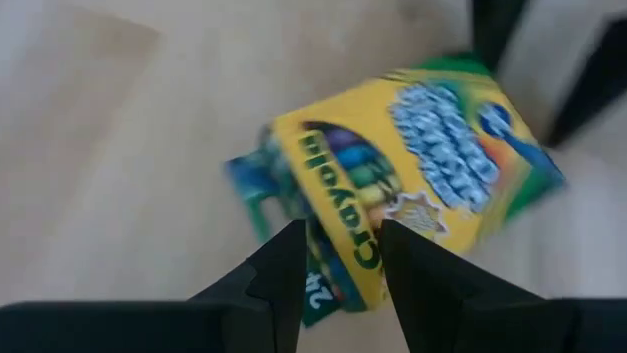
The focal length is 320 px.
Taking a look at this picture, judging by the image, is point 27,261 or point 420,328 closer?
point 420,328

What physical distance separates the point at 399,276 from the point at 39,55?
0.161 m

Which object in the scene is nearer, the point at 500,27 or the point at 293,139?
the point at 293,139

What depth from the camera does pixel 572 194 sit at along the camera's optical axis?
153 mm

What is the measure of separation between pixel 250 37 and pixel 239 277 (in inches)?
4.78

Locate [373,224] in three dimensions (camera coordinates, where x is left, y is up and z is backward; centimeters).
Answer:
(-1.9, -1.5, -10.2)

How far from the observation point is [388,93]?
11.9cm

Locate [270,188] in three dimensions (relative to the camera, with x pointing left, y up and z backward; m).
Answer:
(0.016, -0.005, -0.122)

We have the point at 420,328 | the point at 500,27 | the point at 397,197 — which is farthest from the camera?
the point at 500,27

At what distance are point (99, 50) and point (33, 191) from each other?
0.208 ft

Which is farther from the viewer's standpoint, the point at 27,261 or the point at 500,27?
the point at 500,27

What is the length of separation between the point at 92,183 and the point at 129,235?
0.025m

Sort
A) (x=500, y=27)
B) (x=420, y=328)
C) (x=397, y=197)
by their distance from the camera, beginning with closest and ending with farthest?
(x=420, y=328) < (x=397, y=197) < (x=500, y=27)

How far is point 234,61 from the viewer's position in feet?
0.479

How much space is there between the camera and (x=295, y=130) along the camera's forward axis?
0.109 m

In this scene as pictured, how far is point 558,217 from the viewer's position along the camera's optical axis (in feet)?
0.483

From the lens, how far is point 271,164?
0.116 meters

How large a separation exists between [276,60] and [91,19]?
0.081 metres

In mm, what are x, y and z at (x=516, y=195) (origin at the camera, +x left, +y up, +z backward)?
(-74, -7, -116)

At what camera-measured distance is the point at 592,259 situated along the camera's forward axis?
0.469 ft

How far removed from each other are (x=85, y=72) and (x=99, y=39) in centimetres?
1.7

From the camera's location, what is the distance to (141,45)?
0.461 feet

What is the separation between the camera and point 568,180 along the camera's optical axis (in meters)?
0.155
